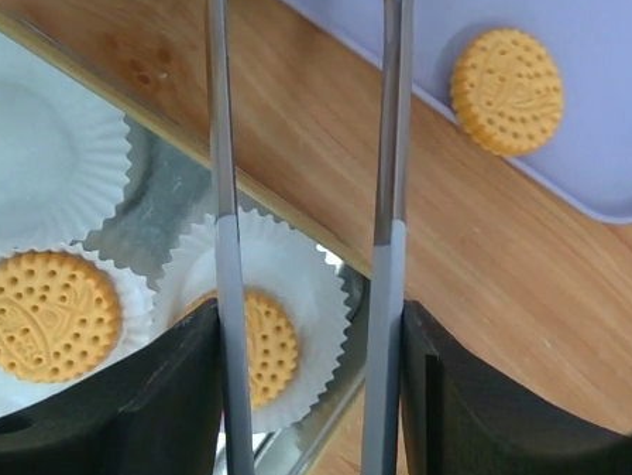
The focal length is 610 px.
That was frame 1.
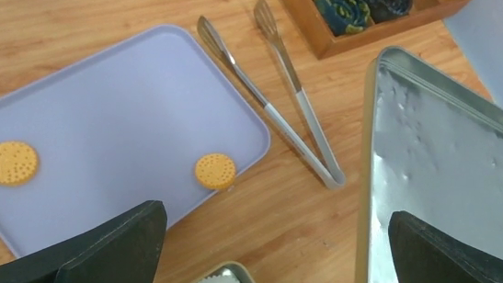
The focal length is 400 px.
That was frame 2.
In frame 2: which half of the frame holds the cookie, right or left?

left

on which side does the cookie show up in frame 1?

right

